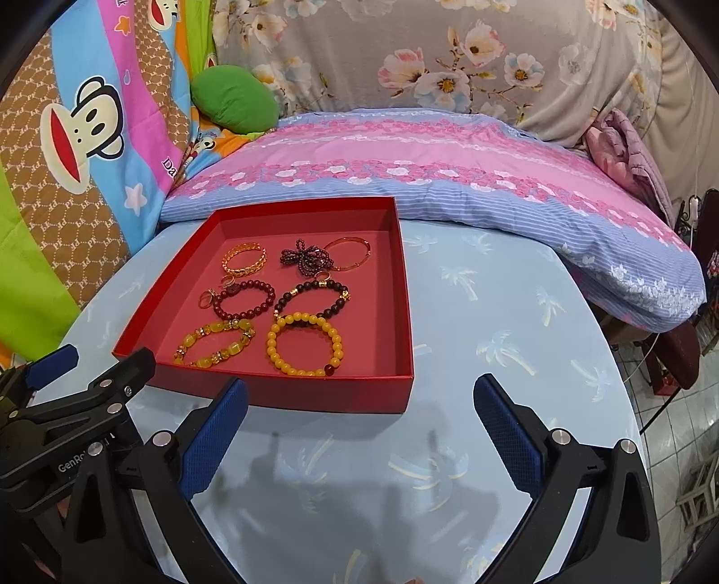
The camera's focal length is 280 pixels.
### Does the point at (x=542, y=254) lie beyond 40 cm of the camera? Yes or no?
No.

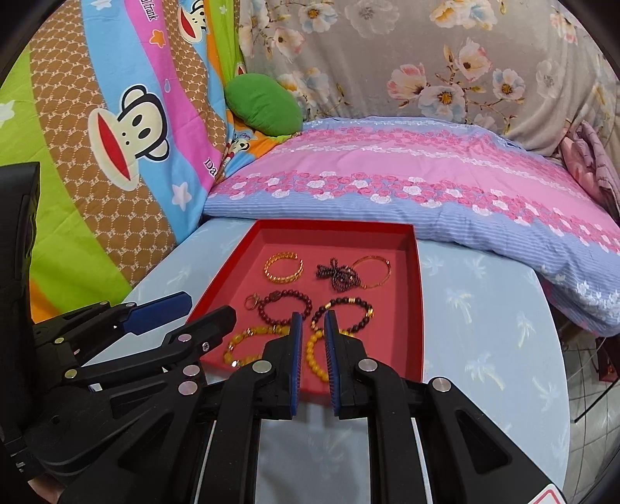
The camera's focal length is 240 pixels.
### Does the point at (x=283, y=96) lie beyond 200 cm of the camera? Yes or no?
No.

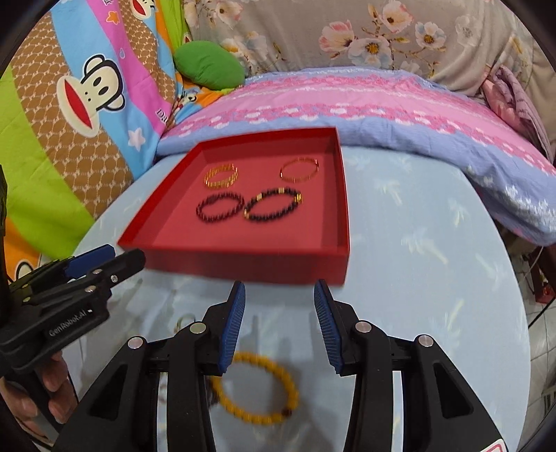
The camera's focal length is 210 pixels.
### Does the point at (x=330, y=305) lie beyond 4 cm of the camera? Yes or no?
Yes.

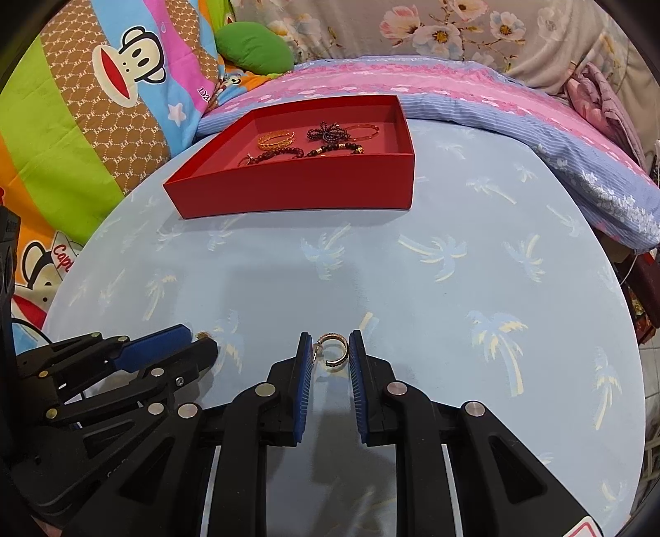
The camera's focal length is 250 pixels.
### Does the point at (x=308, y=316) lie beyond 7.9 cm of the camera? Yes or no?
Yes.

